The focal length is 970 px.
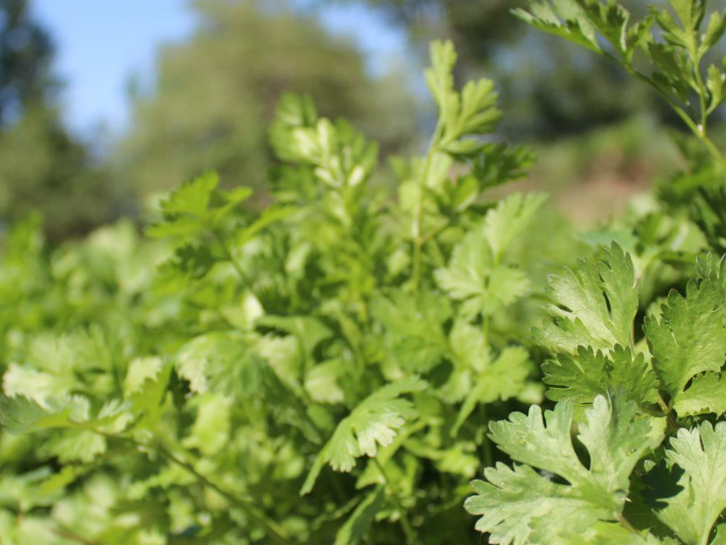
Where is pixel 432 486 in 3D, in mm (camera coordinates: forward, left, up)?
(1477, -107, -329)

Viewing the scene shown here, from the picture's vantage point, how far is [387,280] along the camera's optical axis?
154cm

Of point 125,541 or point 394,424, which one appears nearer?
point 394,424

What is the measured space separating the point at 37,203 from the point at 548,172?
17.9 meters

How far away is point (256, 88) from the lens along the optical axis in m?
45.3

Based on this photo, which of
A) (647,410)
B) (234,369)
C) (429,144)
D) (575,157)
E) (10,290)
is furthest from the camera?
(575,157)

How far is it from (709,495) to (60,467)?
163 cm

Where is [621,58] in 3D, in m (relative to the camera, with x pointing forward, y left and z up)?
(1.14, -0.30, 0.25)

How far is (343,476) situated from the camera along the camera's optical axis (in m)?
1.53

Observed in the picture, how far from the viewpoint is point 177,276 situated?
4.66ft

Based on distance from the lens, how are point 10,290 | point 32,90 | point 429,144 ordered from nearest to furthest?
1. point 429,144
2. point 10,290
3. point 32,90

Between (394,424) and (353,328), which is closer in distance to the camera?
(394,424)

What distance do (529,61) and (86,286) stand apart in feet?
157

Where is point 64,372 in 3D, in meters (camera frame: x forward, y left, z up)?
(1.39, 0.44, -0.15)

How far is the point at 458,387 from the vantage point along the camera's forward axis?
4.38 feet

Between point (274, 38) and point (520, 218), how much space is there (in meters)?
45.7

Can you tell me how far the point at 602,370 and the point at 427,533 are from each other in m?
0.52

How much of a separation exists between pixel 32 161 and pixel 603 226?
35007mm

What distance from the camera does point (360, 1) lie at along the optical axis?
2558 cm

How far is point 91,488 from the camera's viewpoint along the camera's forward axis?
197cm

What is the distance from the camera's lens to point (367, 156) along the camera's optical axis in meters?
1.55

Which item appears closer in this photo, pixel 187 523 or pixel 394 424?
pixel 394 424

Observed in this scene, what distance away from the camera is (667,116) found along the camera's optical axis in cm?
4144
